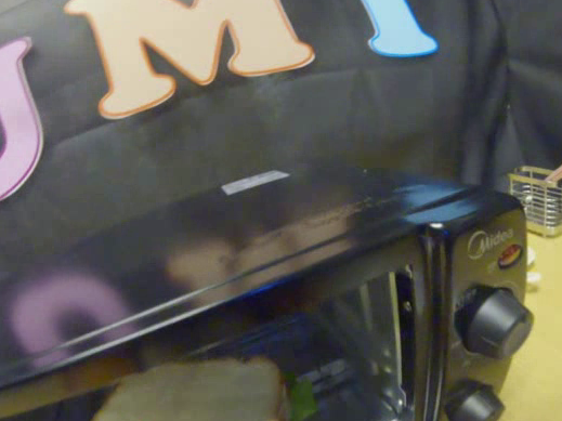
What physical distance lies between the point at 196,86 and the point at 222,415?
0.536m

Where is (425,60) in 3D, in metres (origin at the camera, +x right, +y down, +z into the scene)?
(0.285, -0.380, 0.636)

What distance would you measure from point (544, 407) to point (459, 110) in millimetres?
691

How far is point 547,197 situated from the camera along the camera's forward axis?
0.432 m

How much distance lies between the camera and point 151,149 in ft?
1.751

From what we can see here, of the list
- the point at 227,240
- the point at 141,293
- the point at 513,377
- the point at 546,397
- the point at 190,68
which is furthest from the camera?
the point at 190,68

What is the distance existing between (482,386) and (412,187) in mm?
126

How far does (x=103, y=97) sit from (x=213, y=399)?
1.739 feet

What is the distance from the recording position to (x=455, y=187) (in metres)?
0.156

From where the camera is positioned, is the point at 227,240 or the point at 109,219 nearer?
the point at 227,240

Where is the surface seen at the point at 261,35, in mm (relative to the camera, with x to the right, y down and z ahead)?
(-33, -357, 546)

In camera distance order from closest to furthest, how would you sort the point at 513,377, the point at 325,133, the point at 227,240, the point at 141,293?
the point at 141,293
the point at 227,240
the point at 513,377
the point at 325,133

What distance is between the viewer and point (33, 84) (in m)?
0.448

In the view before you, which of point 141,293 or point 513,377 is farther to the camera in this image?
point 513,377

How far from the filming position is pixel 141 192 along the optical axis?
542mm

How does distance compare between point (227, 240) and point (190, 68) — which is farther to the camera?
point (190, 68)

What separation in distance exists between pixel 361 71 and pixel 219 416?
0.652 m

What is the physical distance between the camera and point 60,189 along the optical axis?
19.66 inches

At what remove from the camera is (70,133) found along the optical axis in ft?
1.602

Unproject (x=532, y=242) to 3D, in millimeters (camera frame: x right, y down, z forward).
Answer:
(388, 31, 452)

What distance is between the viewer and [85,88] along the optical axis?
0.478 m

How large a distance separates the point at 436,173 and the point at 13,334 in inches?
29.93

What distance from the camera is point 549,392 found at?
0.188 metres
